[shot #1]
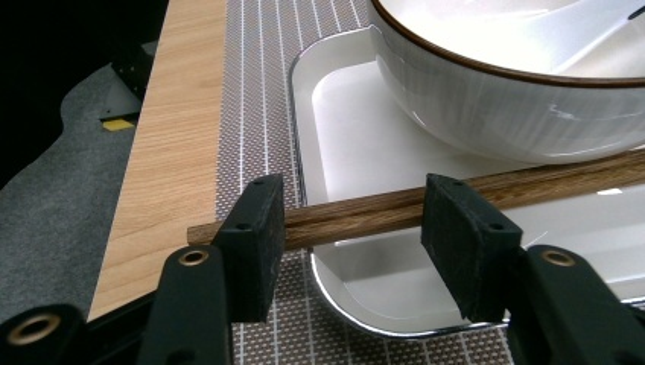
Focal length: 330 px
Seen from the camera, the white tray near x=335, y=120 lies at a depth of 16.7 centimeters.
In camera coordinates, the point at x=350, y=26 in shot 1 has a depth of 21.1 centimeters.
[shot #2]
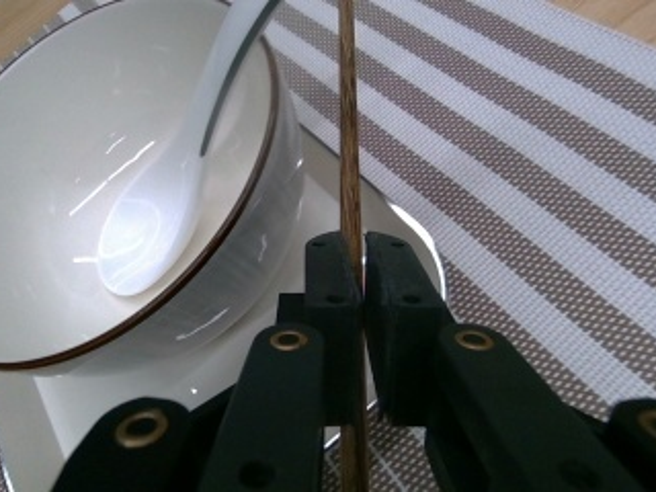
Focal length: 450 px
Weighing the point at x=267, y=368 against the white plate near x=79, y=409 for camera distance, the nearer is the point at x=267, y=368.
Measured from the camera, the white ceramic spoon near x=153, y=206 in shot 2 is 15.0 centimeters away.
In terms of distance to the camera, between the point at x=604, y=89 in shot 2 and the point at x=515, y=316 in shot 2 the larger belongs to the point at x=604, y=89 in shot 2.
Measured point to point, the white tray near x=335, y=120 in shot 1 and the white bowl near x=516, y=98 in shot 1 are 9.7 centimeters apart.
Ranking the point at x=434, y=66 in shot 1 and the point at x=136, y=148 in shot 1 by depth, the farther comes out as the point at x=136, y=148 in shot 1.
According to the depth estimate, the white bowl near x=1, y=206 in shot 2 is 13.9 centimeters from the camera.
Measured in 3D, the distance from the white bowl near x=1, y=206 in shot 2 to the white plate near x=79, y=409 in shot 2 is 7.8 centimeters.
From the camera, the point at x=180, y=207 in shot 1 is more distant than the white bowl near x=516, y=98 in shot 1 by 7.7 centimeters.
